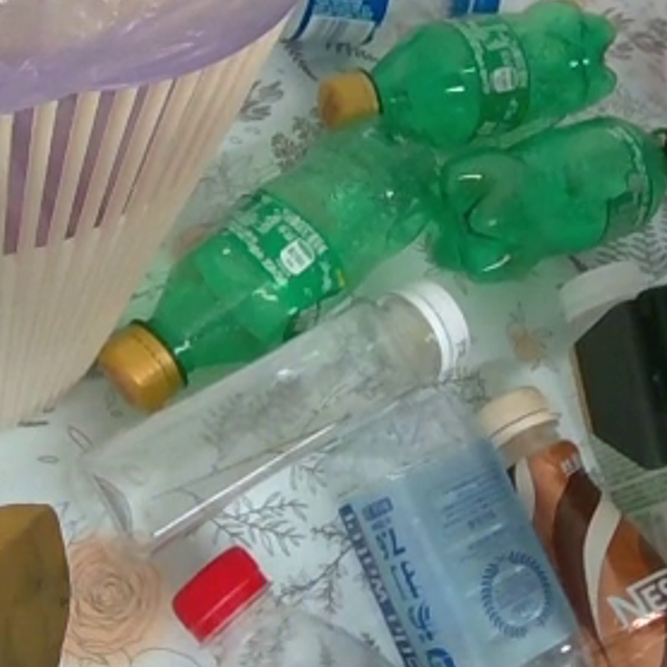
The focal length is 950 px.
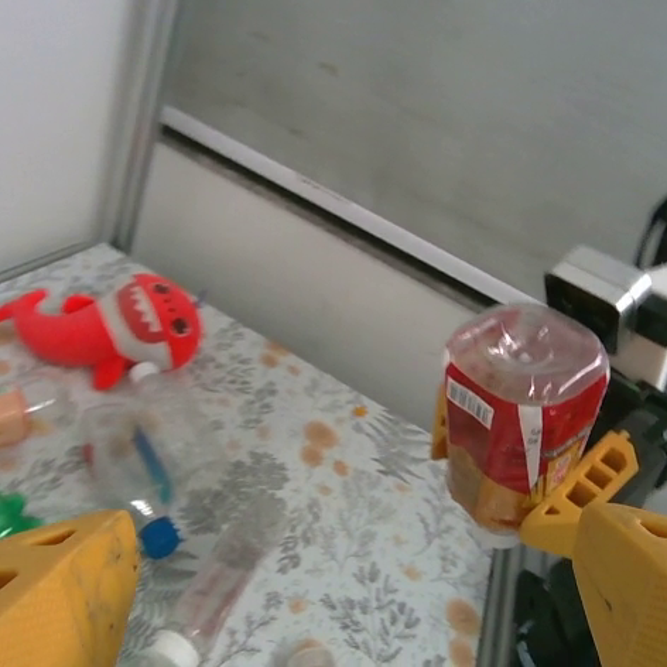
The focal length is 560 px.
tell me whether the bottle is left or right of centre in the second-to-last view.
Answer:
right
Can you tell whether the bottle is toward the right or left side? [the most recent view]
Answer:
left
